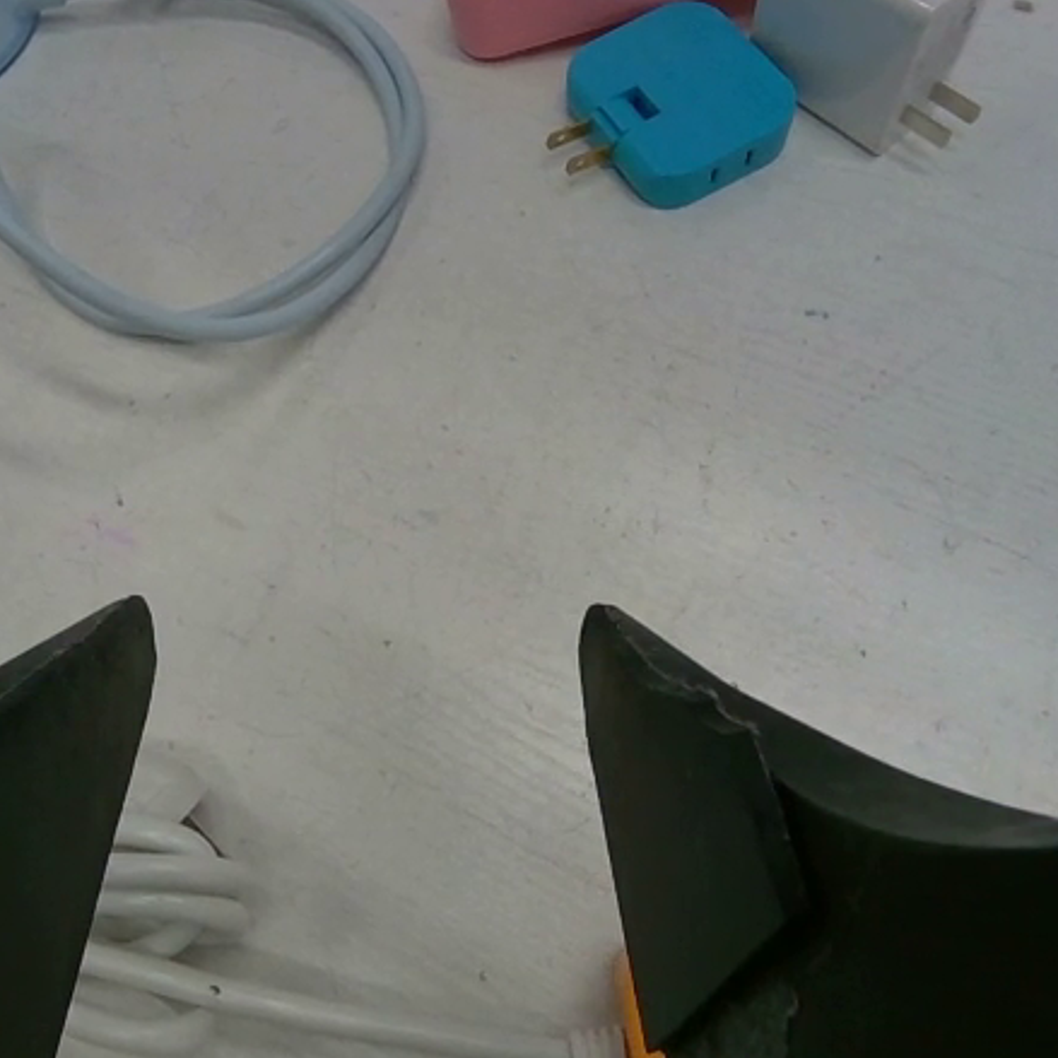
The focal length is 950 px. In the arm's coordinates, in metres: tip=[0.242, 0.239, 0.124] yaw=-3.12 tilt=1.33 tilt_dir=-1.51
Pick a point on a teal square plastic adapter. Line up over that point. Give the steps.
Teal square plastic adapter: at (680, 104)
Spot straight below the gripper: (450, 761)
Error right in the picture: about 0.079 m
Error up in the picture: about 0.197 m
Picture right, in the arm's axes = (cos(yaw), sin(yaw)) = (cos(-3.12), sin(-3.12)) = (-1.000, -0.022)
Picture up, in the arm's axes = (-sin(yaw), cos(yaw)) = (0.022, -1.000)
Move = error right * picture right + error up * picture up = 0.079 * (-1.000, -0.022) + 0.197 * (0.022, -1.000) = (-0.075, -0.199) m
Target = tip + move = (0.242, 0.239) + (-0.075, -0.199) = (0.167, 0.040) m
Distance to move = sqrt((-0.075)^2 + (-0.199)^2) = 0.213 m
Lined up before the move (within 0.02 m)? 0.213 >= 0.02, so no
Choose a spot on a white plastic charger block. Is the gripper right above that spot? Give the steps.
White plastic charger block: at (873, 39)
Spot straight below the gripper: (450, 761)
Error right in the picture: about 0.130 m
Error up in the picture: about 0.191 m
Picture right, in the arm's axes = (cos(yaw), sin(yaw)) = (cos(-3.12), sin(-3.12)) = (-1.000, -0.022)
Picture up, in the arm's axes = (-sin(yaw), cos(yaw)) = (0.022, -1.000)
Move = error right * picture right + error up * picture up = 0.130 * (-1.000, -0.022) + 0.191 * (0.022, -1.000) = (-0.126, -0.194) m
Target = tip + move = (0.242, 0.239) + (-0.126, -0.194) = (0.116, 0.045) m
Distance to move = sqrt((-0.126)^2 + (-0.194)^2) = 0.231 m
Lined up (within 0.02 m)? 0.231 >= 0.02, so no
